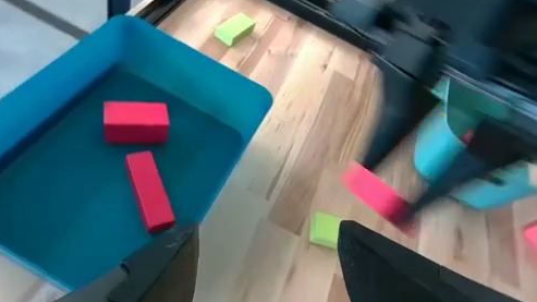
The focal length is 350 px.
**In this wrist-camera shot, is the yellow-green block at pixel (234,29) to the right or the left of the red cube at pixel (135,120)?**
right

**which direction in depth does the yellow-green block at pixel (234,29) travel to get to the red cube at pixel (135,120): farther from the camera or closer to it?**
closer

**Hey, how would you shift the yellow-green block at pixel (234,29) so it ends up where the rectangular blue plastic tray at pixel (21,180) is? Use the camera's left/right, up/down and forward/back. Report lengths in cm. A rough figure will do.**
left 18 cm, down 21 cm, back 18 cm

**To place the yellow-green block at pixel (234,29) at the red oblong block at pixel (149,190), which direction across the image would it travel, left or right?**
left

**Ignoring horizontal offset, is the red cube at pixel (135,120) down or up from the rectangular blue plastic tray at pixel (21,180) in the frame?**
up

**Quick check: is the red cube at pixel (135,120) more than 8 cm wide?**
no

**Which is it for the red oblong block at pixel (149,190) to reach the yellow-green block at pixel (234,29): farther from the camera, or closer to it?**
farther

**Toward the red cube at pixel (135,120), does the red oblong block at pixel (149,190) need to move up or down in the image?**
up

